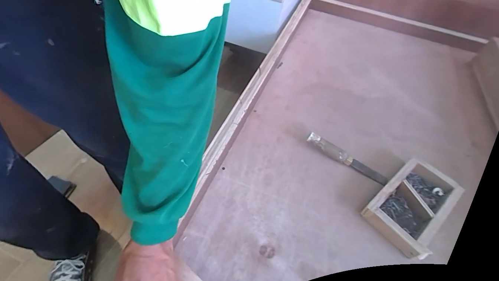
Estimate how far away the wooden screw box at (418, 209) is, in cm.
53.8
